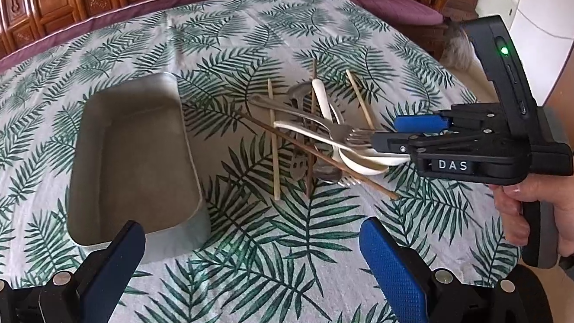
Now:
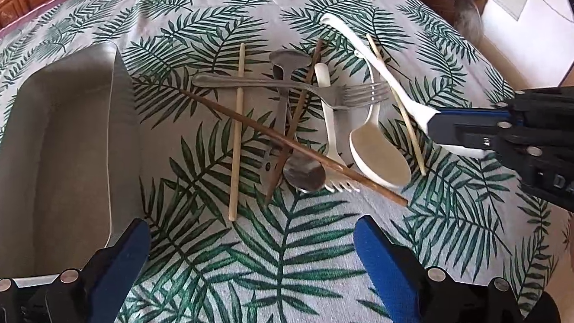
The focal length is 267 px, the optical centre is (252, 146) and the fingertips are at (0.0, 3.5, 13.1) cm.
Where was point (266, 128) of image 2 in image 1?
[293, 141]
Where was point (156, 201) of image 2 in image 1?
[214, 190]
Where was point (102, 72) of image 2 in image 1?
[161, 97]
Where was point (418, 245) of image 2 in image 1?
[402, 217]
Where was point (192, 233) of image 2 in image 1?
[243, 211]
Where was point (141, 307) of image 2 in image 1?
[205, 266]
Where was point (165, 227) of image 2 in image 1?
[222, 208]
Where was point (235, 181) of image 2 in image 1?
[277, 175]
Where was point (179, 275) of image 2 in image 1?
[235, 240]
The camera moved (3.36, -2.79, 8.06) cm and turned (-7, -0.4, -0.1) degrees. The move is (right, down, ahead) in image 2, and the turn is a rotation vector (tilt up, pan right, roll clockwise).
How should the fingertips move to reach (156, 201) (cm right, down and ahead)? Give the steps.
In image 1: (214, 190)
Lens distortion: too large to triangulate
Depth by eye ≈ 18.1 cm
Right of the camera ≈ -6.9 cm
Down from the camera ≈ 3.9 cm
From the fingertips = (right, down, depth) - fingertips = (-6.9, 3.9, 18.1) - (0.0, 3.5, 13.1) = (-6.9, 0.4, 5.0) cm
Between the fingers? no
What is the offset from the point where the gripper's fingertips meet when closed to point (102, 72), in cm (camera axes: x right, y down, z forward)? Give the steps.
In image 1: (161, 97)
Lens distortion: too large to triangulate
Depth by eye ≈ 23.4 cm
Right of the camera ≈ -15.3 cm
Down from the camera ≈ -7.6 cm
From the fingertips = (right, down, depth) - fingertips = (-15.3, -7.6, 23.4) - (0.0, 3.5, 13.1) = (-15.3, -11.1, 10.3) cm
Between the fingers? no
